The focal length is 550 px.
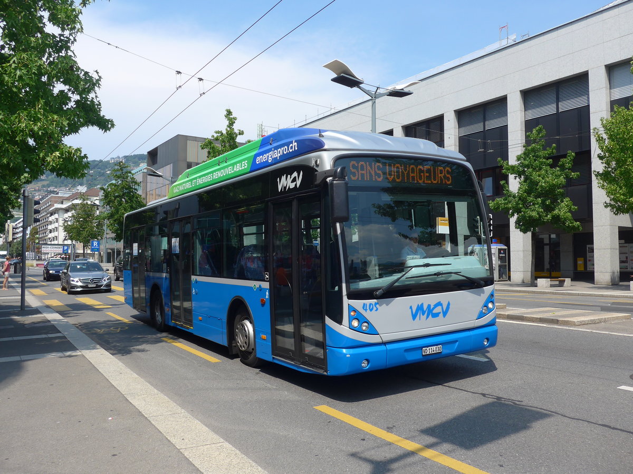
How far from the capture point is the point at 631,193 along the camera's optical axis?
22984mm

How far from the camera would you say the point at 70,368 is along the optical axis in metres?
8.27

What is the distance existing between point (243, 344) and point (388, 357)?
2634mm

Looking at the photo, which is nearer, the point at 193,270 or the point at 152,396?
the point at 152,396

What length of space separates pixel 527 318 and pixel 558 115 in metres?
21.5

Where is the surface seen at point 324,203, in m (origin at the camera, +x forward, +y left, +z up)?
(6.14, -0.09, 0.37)

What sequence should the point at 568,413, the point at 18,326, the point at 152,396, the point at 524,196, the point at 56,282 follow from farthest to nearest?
the point at 56,282 > the point at 524,196 > the point at 18,326 > the point at 152,396 > the point at 568,413

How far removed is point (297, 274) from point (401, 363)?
1.60 metres

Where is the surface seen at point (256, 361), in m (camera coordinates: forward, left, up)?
(7.83, 0.86, -1.78)

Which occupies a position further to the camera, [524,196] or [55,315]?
[524,196]

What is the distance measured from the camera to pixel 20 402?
21.1 feet

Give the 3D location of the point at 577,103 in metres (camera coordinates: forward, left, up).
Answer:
(29.09, -13.83, 7.09)

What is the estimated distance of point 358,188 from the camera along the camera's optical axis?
616 centimetres

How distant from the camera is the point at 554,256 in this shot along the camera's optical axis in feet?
113

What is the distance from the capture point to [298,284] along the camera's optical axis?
661 cm

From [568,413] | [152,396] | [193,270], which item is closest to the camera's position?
[568,413]

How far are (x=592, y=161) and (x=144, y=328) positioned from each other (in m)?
24.4

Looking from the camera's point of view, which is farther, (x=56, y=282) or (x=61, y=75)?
(x=56, y=282)

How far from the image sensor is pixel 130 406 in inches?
240

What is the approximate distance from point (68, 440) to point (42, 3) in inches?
337

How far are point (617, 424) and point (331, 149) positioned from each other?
3.96 m

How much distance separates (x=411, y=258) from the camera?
20.5 ft

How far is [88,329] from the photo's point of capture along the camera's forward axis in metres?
12.9
